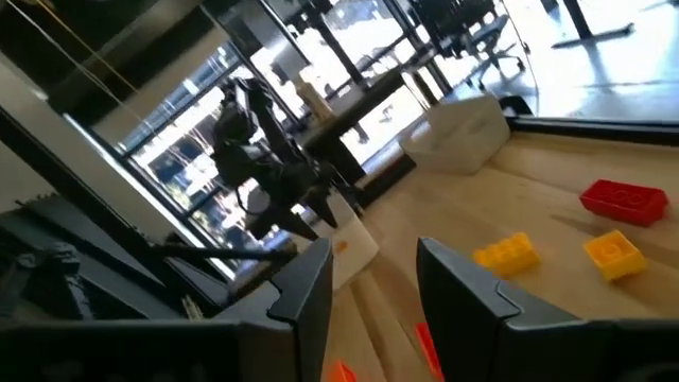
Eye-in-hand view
the small yellow-orange block located at (616, 256) left-right relation to gripper: Right.
forward TCP travel left to the red block located at (630, 203): 21 centimetres.
the small yellow-orange block located at (616, 256) up/down from approach axis (gripper frame): 10 centimetres down.
